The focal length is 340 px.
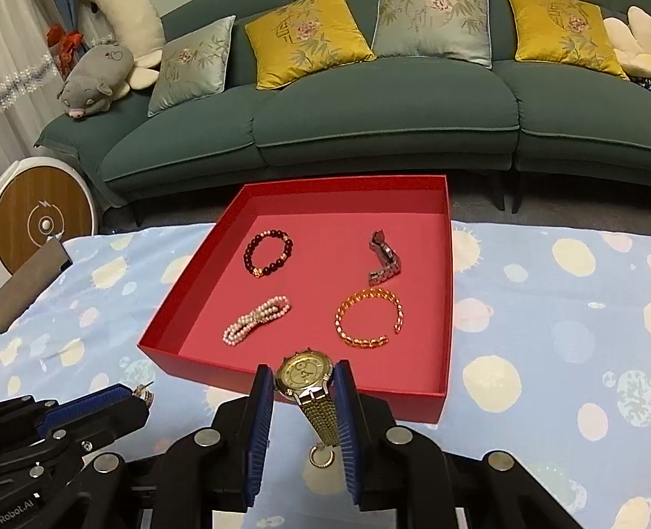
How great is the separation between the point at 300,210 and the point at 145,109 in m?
1.307

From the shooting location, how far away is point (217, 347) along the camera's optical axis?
0.291m

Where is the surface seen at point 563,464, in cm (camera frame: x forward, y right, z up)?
(15.5, 16.3, -12.9)

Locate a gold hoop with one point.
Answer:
(321, 457)

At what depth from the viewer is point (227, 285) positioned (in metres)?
0.350

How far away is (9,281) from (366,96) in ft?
3.090

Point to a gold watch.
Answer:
[304, 374]

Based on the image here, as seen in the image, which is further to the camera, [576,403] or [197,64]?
[197,64]

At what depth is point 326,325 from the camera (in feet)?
0.944

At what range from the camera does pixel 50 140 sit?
1.007 m

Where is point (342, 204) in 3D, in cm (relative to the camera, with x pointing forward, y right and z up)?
(39.0, 2.0, 7.0)

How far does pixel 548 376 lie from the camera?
0.674 feet

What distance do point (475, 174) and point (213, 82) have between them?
3.344 feet

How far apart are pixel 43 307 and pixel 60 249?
0.147m

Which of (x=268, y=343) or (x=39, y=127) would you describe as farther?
(x=39, y=127)

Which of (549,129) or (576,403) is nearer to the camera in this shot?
(576,403)

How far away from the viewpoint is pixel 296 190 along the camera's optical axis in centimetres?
39.2

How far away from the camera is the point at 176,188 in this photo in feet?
3.644

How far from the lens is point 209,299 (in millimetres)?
339
